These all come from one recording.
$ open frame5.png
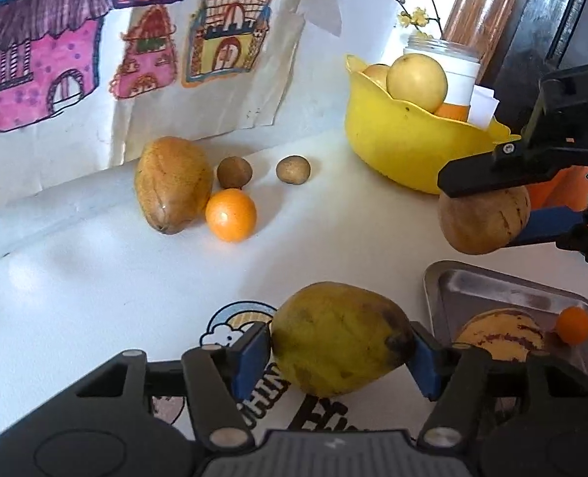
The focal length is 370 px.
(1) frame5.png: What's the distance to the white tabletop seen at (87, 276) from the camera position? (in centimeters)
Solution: 18.3 centimeters
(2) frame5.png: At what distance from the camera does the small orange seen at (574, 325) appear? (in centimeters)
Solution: 21.6 centimeters
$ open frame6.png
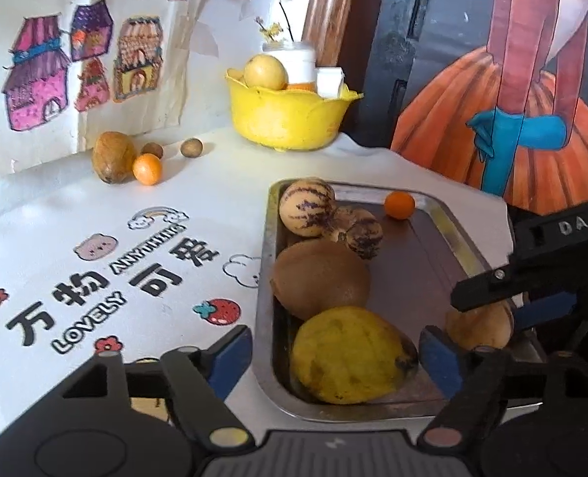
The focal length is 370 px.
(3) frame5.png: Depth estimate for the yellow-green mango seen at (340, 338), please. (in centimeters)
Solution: 12.2 centimeters
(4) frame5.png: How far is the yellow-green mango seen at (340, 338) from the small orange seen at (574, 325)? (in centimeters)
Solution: 22.5 centimeters
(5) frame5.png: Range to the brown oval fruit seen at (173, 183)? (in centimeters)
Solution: 21.0 centimeters
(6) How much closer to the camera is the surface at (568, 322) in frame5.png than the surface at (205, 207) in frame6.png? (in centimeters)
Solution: 13.6 centimeters
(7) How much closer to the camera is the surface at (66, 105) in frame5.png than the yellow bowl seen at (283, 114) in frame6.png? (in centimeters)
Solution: 30.9 centimeters
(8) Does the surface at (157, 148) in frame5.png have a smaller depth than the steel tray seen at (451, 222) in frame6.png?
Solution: yes
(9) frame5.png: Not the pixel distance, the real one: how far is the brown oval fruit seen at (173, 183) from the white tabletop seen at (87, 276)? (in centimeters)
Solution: 7.5 centimeters
